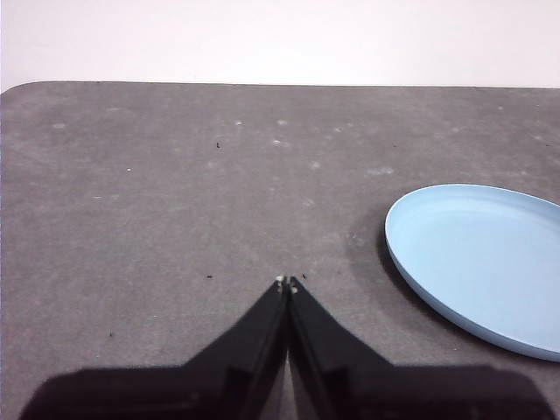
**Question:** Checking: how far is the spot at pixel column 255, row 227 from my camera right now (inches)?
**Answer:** 14.1 inches

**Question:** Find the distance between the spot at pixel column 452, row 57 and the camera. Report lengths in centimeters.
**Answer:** 76.8 centimeters

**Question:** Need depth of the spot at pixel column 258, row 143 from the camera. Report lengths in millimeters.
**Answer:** 517 millimeters

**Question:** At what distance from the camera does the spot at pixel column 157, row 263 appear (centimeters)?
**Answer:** 30.9 centimeters

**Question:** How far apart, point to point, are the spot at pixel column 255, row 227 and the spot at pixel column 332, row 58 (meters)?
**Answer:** 0.496 meters

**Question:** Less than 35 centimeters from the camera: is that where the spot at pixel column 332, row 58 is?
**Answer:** no

